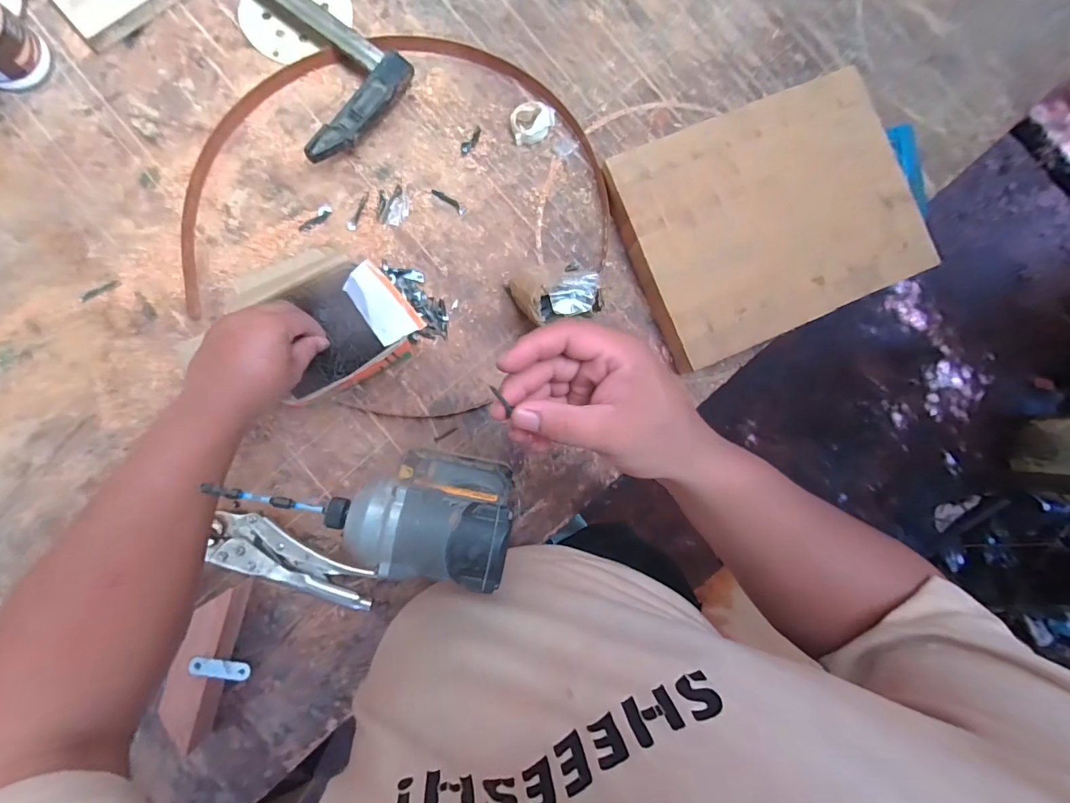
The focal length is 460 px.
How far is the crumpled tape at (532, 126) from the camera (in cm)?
53.1
